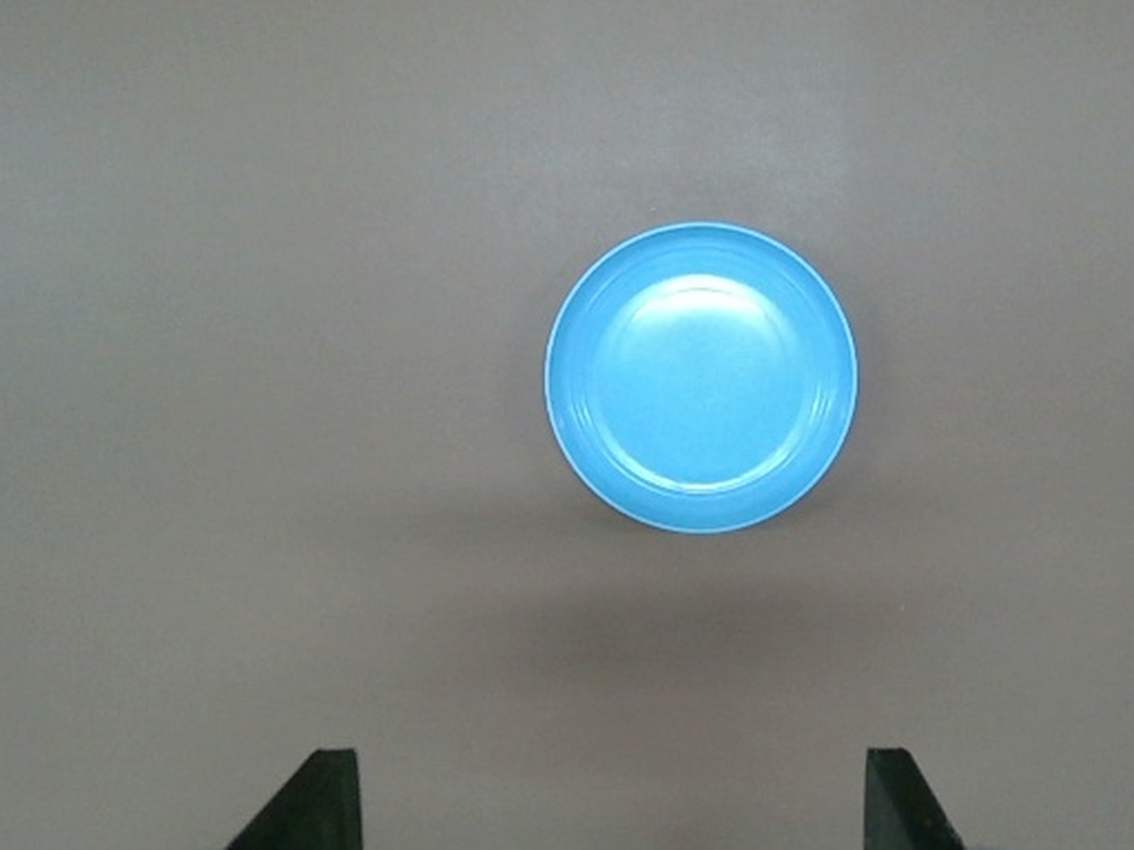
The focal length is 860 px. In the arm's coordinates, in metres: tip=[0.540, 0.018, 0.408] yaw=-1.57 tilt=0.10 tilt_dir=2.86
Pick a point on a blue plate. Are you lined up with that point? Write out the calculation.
Blue plate: at (698, 366)
Spot straight below the gripper: (670, 426)
Offset right in the picture: about 0.019 m
Offset up in the picture: about 0.039 m
Picture right, in the arm's axes = (cos(yaw), sin(yaw)) = (cos(-1.57), sin(-1.57)) = (0.001, -1.000)
Picture up, in the arm's axes = (-sin(yaw), cos(yaw)) = (1.000, 0.001)
Move = offset right * picture right + offset up * picture up = 0.019 * (0.001, -1.000) + 0.039 * (1.000, 0.001) = (0.039, -0.019) m
Goal = tip + move = (0.540, 0.018) + (0.039, -0.019) = (0.579, -0.001) m
Distance to move = sqrt(0.039^2 + (-0.019)^2) = 0.043 m
Lined up (within 0.02 m)? 0.043 >= 0.02, so no
